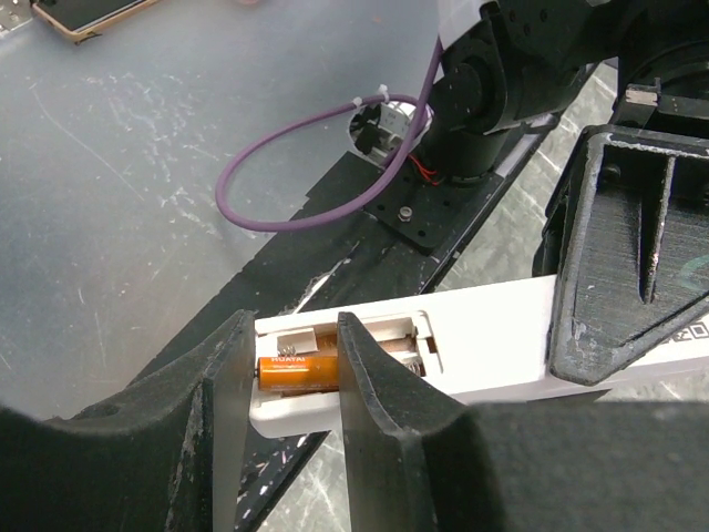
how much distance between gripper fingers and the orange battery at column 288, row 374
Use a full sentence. Measured from the fingertips, the orange battery at column 288, row 374 is 0.6 in away.
